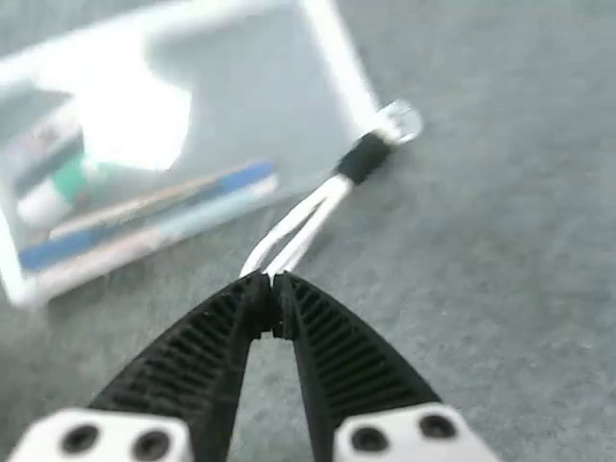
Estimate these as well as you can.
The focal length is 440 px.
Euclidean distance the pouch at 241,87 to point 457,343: 7.8 in
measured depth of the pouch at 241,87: 10.0 in
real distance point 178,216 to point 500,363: 8.2 in
